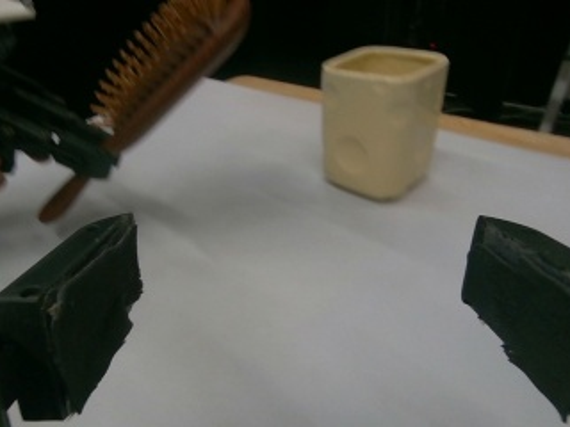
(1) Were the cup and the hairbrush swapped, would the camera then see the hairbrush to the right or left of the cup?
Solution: right
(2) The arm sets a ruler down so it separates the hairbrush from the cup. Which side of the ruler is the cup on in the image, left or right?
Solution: right
